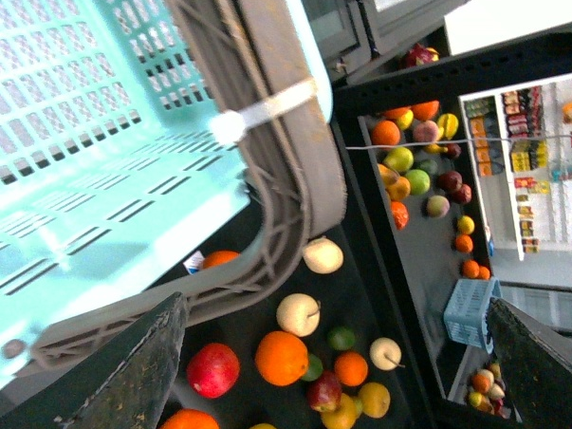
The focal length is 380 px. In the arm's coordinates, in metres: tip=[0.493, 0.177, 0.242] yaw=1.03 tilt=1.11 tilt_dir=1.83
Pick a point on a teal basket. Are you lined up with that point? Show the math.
Teal basket: pixel (119, 179)
Going straight down, the gripper lands at: (118, 298)
Offset right in the image: about 0.057 m
Offset up in the image: about 0.087 m
Image right, in the arm's axes = (cos(yaw), sin(yaw)) = (cos(1.03), sin(1.03)) = (0.515, 0.857)
Image up, in the arm's axes = (-sin(yaw), cos(yaw)) = (-0.857, 0.515)
Move = offset right * image right + offset up * image up = 0.057 * (0.515, 0.857) + 0.087 * (-0.857, 0.515) = (-0.045, 0.094) m
Goal = tip + move = (0.493, 0.177) + (-0.045, 0.094) = (0.448, 0.271) m
Distance to move = sqrt((-0.045)^2 + 0.094^2) = 0.104 m
Lined up (within 0.02 m)? 0.104 >= 0.02, so no
